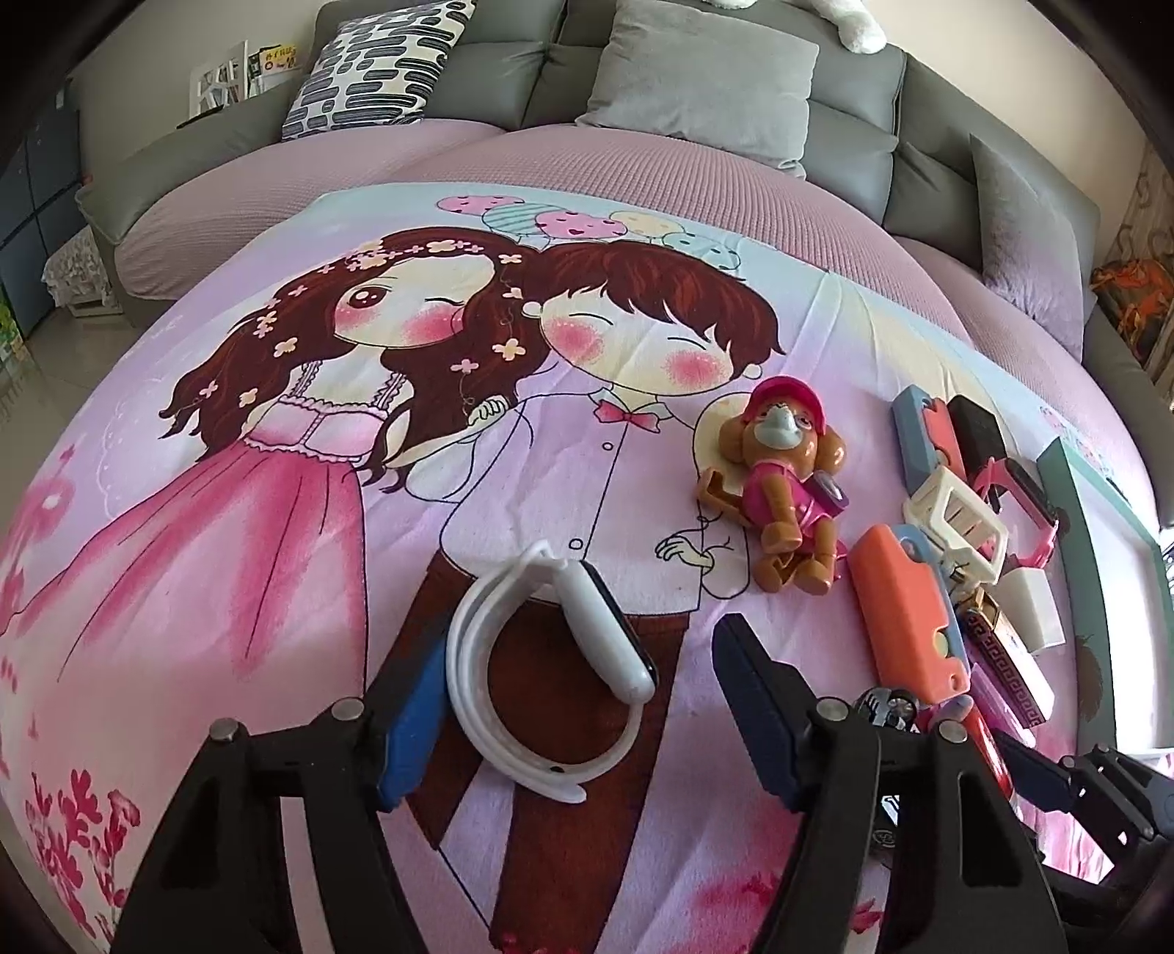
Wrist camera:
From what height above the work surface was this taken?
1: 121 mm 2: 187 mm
1
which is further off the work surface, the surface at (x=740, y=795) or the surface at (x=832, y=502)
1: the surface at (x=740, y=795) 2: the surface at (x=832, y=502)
2
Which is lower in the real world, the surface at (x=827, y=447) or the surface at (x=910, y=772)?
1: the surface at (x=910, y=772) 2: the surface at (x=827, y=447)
2
